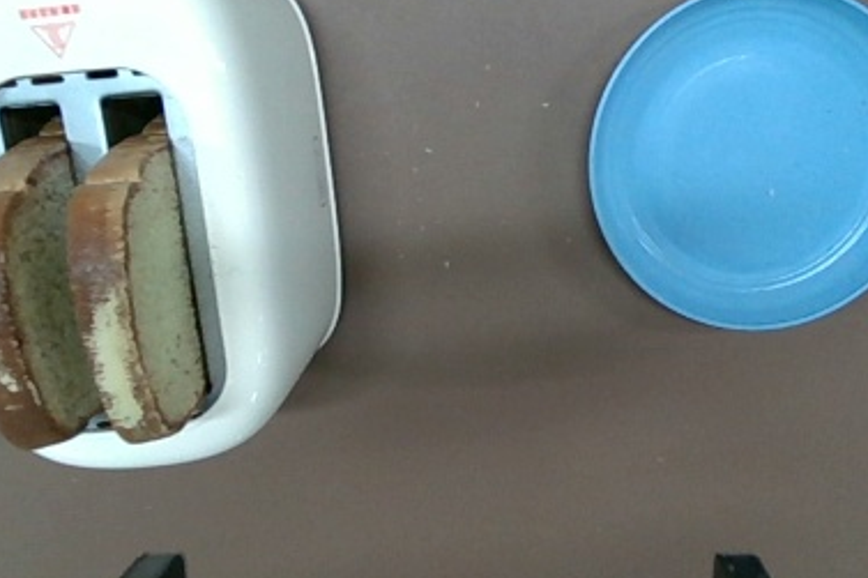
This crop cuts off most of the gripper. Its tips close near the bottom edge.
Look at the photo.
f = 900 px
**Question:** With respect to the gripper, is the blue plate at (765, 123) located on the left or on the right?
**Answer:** right

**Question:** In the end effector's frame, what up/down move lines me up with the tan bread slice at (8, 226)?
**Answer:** up 53 mm

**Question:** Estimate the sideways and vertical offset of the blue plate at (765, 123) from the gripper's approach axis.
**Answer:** right 158 mm, then up 96 mm

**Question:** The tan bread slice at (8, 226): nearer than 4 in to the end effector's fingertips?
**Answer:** no

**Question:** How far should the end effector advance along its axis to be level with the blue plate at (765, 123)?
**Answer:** 363 mm

